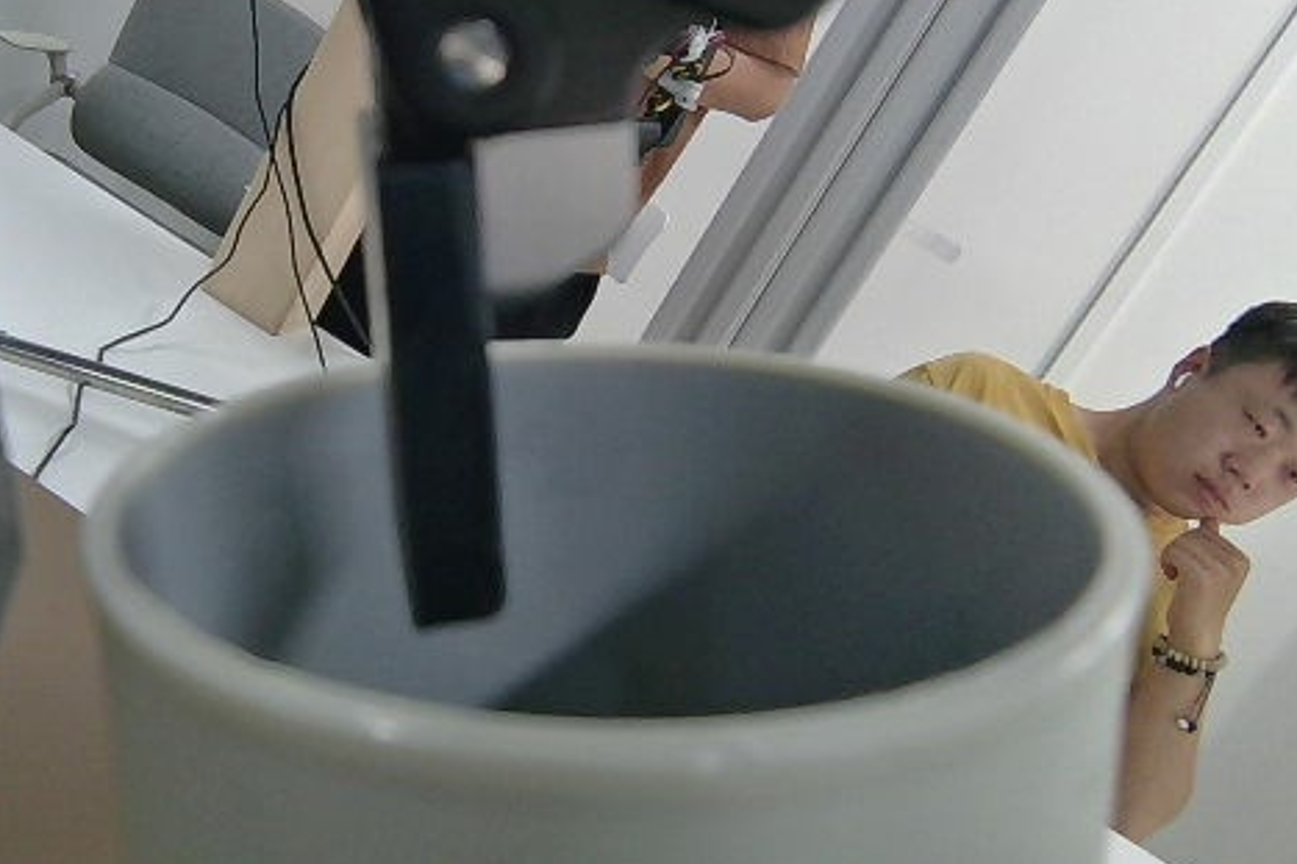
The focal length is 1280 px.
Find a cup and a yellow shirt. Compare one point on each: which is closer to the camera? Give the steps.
Cup: at (801, 673), depth: about 15.3 cm
Yellow shirt: at (1040, 401), depth: about 151.7 cm
Comparison: 15.3 < 151.7
Answer: cup
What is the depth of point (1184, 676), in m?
1.362
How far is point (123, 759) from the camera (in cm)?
10.4
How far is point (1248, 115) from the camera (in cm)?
216.9
